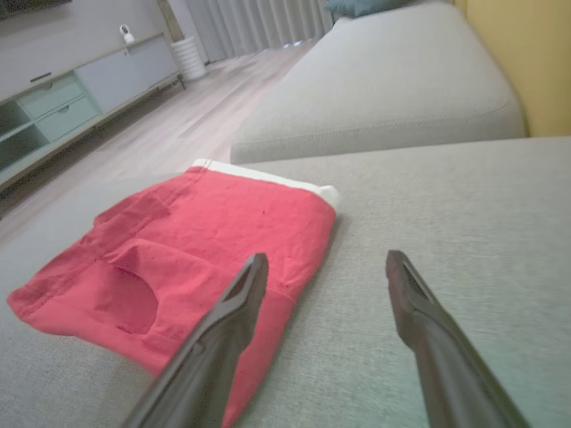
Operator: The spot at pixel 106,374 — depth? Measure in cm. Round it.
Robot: 21 cm.
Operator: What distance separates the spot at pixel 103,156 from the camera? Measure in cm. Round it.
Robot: 210 cm.
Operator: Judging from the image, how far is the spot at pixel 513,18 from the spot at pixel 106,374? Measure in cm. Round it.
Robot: 80 cm.
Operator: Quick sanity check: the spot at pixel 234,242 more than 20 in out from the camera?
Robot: No.
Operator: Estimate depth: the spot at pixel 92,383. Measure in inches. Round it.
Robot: 8 in.
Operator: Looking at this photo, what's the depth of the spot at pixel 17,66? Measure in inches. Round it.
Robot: 84 in.
